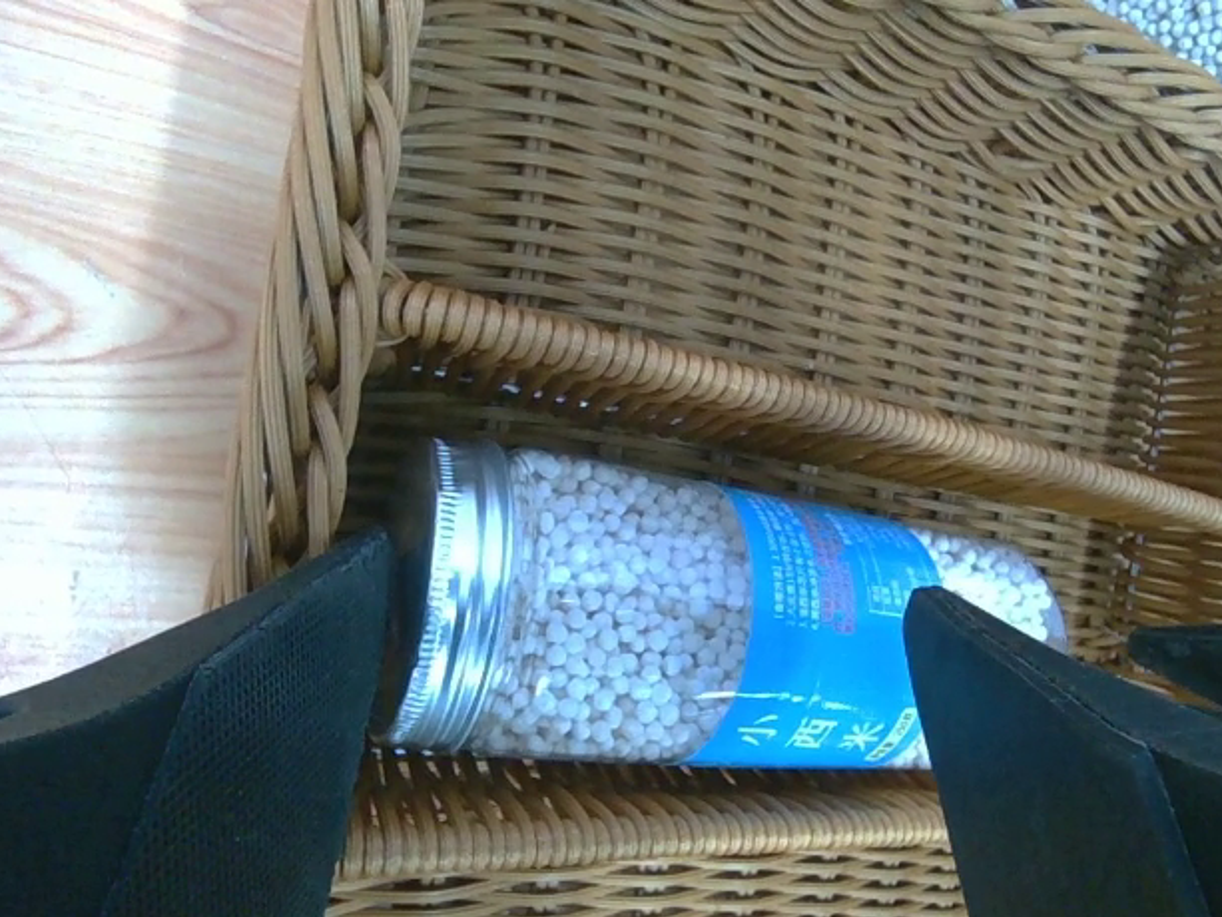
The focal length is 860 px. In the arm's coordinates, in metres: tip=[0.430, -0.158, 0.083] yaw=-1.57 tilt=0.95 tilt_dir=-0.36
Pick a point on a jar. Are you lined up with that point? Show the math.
Jar: at (652, 616)
Going straight down, the gripper lands at: (650, 590)
Gap right in the image: about 0.000 m
Gap up in the image: about -0.005 m
Image right, in the arm's axes = (cos(yaw), sin(yaw)) = (cos(-1.57), sin(-1.57)) = (0.001, -1.000)
Image up, in the arm's axes = (-sin(yaw), cos(yaw)) = (1.000, 0.001)
Move = gap right * image right + gap up * image up = 0.000 * (0.001, -1.000) + (-0.005) * (1.000, 0.001) = (-0.005, 0.000) m
Goal = tip + move = (0.430, -0.158) + (-0.005, 0.000) = (0.425, -0.158) m
Length of the move = sqrt((-0.005)^2 + 0.000^2) = 0.005 m
Lined up (within 0.02 m)? 0.005 < 0.02, so yes
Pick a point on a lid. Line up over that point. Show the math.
Lid: at (453, 537)
Going straight down, the gripper lands at: (650, 590)
Gap right in the image: about -0.035 m
Gap up in the image: about 0.010 m
Image right, in the arm's axes = (cos(yaw), sin(yaw)) = (cos(-1.57), sin(-1.57)) = (0.001, -1.000)
Image up, in the arm's axes = (-sin(yaw), cos(yaw)) = (1.000, 0.001)
Move = gap right * image right + gap up * image up = -0.035 * (0.001, -1.000) + 0.010 * (1.000, 0.001) = (0.010, 0.035) m
Goal = tip + move = (0.430, -0.158) + (0.010, 0.035) = (0.440, -0.123) m
Length of the move = sqrt(0.010^2 + 0.035^2) = 0.036 m
Lined up to begin with (within 0.02 m)? 0.036 >= 0.02, so no
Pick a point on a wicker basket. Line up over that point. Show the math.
Wicker basket: at (888, 258)
Going straight down, the gripper lands at: (650, 590)
Gap right in the image: about 0.096 m
Gap up in the image: about 0.083 m
Image right, in the arm's axes = (cos(yaw), sin(yaw)) = (cos(-1.57), sin(-1.57)) = (0.001, -1.000)
Image up, in the arm's axes = (-sin(yaw), cos(yaw)) = (1.000, 0.001)
Move = gap right * image right + gap up * image up = 0.096 * (0.001, -1.000) + 0.083 * (1.000, 0.001) = (0.083, -0.096) m
Goal = tip + move = (0.430, -0.158) + (0.083, -0.096) = (0.513, -0.254) m
Length of the move = sqrt(0.083^2 + (-0.096)^2) = 0.127 m
Lined up to begin with (within 0.02 m)? 0.127 >= 0.02, so no
